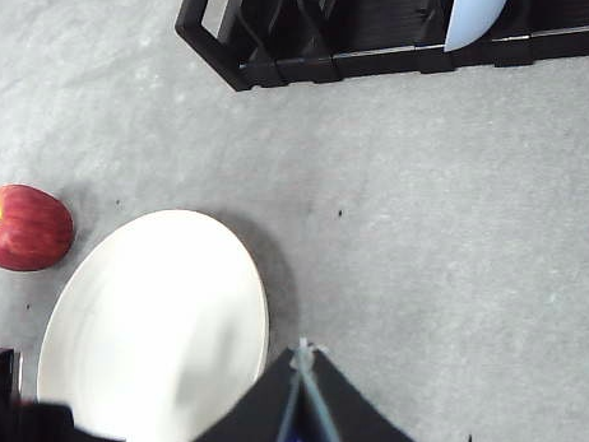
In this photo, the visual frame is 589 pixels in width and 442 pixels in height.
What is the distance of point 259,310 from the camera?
0.380 metres

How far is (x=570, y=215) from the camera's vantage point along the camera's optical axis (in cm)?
31.9

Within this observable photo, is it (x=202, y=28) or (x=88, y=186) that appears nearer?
(x=202, y=28)

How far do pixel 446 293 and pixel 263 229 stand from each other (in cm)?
14.4

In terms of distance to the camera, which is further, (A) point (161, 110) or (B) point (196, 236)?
(A) point (161, 110)

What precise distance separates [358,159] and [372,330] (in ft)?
0.398

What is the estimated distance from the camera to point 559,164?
332 mm

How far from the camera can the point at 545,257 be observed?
0.317m

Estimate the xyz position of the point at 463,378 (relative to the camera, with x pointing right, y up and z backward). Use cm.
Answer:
(9.4, -8.8, -31.4)

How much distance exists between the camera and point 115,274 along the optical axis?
0.460 m

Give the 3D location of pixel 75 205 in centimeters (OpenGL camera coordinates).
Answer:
(-19.7, 1.4, -52.7)

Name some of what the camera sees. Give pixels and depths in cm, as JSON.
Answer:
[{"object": "apple", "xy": [22, 227], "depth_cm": 46.8}, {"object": "yellow plate", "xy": [152, 329], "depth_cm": 43.2}, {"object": "plate rack", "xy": [274, 35], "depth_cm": 44.6}]

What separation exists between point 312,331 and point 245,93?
213 mm

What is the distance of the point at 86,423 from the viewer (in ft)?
1.406

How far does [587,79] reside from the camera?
34.3cm

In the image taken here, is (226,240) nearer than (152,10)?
Yes

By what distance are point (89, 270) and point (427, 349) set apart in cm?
27.2

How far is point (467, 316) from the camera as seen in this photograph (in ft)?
1.068
